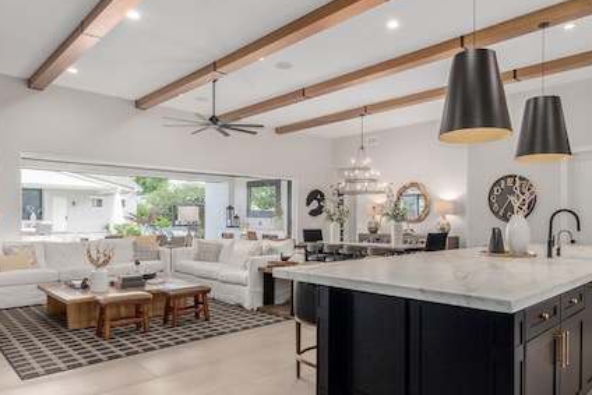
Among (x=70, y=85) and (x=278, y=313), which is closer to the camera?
(x=278, y=313)

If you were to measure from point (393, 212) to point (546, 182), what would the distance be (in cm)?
272

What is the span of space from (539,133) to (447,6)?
1.61 meters

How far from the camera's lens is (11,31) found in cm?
543

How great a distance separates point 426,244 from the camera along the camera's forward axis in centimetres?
755

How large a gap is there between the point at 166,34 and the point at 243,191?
8.40m

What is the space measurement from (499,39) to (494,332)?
3.93m

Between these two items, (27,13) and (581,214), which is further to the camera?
(581,214)

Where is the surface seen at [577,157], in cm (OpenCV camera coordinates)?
(442, -64, 621)

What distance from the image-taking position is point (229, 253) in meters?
7.05

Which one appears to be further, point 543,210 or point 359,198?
point 359,198

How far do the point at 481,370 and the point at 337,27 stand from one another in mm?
4114

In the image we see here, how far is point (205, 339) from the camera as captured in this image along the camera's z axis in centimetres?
429

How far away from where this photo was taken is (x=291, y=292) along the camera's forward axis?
5.89m

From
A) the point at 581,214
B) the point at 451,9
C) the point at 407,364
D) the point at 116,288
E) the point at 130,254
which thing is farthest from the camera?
the point at 130,254

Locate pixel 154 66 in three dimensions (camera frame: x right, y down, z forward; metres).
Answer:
(-1.92, -1.80, 6.35)

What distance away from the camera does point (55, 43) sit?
576 cm

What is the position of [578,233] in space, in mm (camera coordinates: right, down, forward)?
(4422, 563, 6106)

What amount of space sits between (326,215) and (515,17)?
6462 millimetres

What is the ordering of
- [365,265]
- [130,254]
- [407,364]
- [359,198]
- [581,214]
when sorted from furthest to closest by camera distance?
[359,198] > [130,254] > [581,214] > [365,265] > [407,364]

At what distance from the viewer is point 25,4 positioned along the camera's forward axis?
4740 millimetres

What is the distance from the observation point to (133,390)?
307 centimetres

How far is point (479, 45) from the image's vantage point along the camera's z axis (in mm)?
4717
